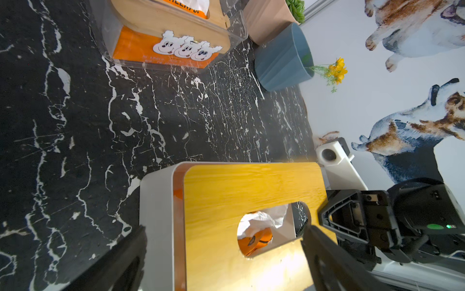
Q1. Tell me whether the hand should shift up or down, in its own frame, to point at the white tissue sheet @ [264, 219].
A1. The gripper should go down.

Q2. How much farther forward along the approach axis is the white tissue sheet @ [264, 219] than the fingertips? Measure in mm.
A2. I'd say 64 mm.

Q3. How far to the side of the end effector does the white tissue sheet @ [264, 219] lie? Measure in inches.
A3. I'd say 1.6 in to the right.

